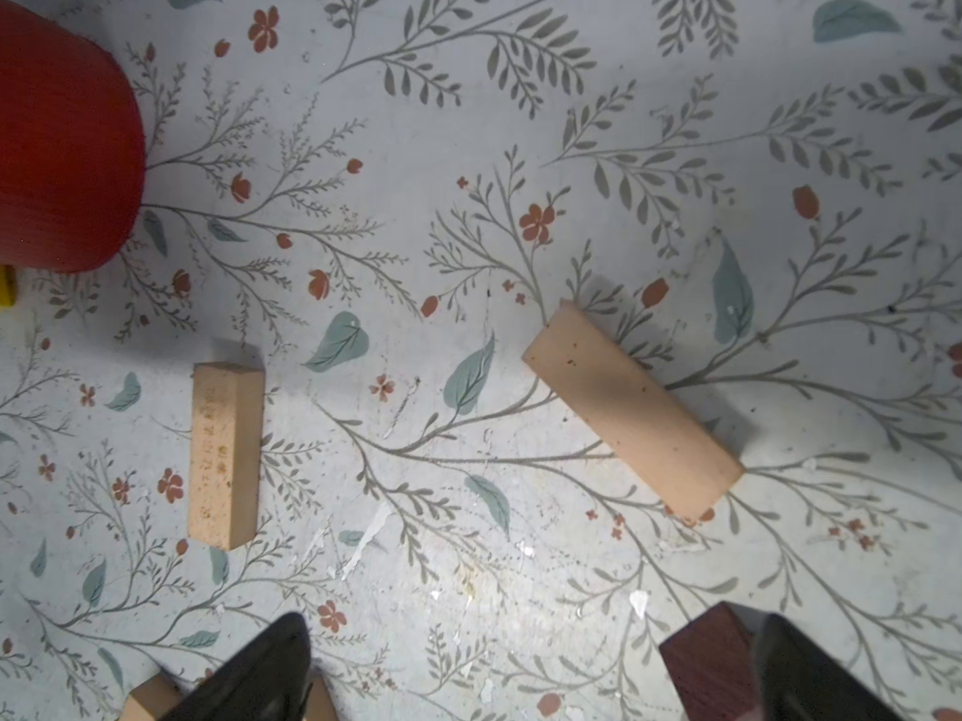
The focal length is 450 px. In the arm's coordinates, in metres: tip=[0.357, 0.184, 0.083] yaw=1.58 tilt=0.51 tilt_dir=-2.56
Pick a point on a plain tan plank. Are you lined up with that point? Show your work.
Plain tan plank: at (633, 411)
Spot straight below the gripper: (585, 519)
Gap right in the picture ≈ 0.018 m
Gap up in the picture ≈ 0.040 m
Picture right, in the arm's axes = (cos(yaw), sin(yaw)) = (cos(1.58), sin(1.58)) = (-0.009, 1.000)
Picture up, in the arm's axes = (-sin(yaw), cos(yaw)) = (-1.000, -0.009)
Move = gap right · picture right + gap up · picture up = 0.018 · (-0.009, 1.000) + 0.040 · (-1.000, -0.009) = (-0.040, 0.018) m
Target = tip + move = (0.357, 0.184) + (-0.040, 0.018) = (0.317, 0.202) m
Length of the move = √((-0.040)² + 0.018²) = 0.044 m
Lined up (within 0.02 m)? 0.044 ≥ 0.02, so no
